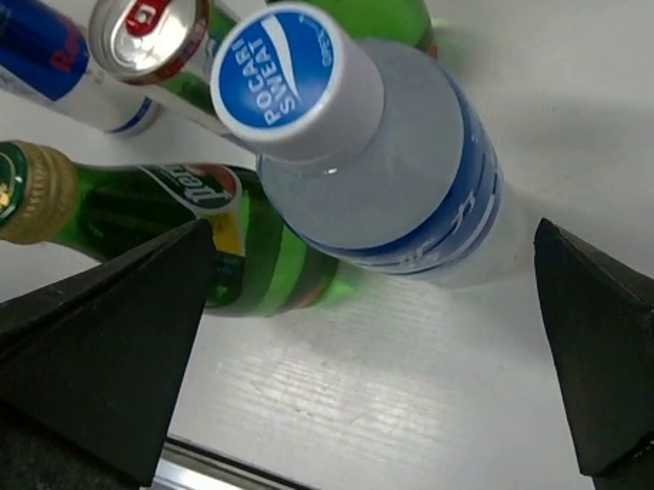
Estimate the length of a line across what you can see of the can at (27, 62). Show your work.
Actual size: about 4.9 cm
Edges: (14, 93), (52, 8)
Size in the image = sqrt((52 - 14)^2 + (93 - 8)^2) = 93 px
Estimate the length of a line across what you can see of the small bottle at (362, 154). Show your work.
Actual size: about 5.4 cm
Edges: (276, 207), (463, 93)
Size in the image = sqrt((463 - 276)^2 + (207 - 93)^2) = 219 px
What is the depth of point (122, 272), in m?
0.107
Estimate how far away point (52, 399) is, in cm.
8.3
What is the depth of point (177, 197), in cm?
19.5
